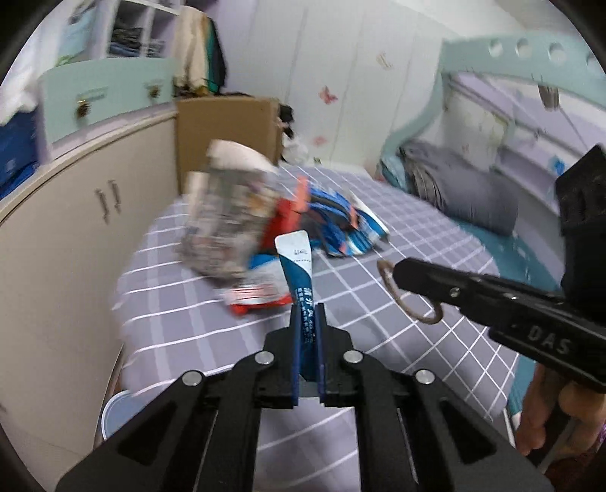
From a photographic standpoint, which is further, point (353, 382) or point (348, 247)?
point (348, 247)

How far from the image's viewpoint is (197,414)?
0.170 feet

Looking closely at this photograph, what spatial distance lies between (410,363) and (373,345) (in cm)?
4.0

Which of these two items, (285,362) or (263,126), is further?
(263,126)

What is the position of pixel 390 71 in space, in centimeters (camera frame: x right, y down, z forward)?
(60.5, -128.3, 119.6)

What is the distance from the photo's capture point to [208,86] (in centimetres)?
92.6

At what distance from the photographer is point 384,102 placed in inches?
53.46

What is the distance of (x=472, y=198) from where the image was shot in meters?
1.089

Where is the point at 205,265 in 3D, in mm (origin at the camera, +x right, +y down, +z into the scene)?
(-95, 12, 208)

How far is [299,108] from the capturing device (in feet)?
4.630

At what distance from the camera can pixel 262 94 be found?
1328 mm

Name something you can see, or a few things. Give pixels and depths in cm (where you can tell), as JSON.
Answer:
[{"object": "long blue-and-white sachet", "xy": [297, 261], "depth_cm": 14.5}, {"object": "grey pillow", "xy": [462, 197], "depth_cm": 108.6}, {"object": "checked tablecloth", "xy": [182, 303], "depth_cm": 19.2}, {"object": "curved beige cabinet", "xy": [57, 235]}, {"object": "cardboard box", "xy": [227, 125], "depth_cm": 86.8}, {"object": "grey bag", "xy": [227, 220], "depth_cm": 21.1}]

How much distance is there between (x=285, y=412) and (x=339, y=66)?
5.805ft

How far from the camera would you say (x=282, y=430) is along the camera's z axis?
125mm

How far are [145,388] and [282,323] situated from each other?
13.6cm

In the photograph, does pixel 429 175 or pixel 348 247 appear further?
pixel 429 175

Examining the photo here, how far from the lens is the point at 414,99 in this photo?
4.299 ft

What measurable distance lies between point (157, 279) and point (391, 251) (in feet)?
0.964
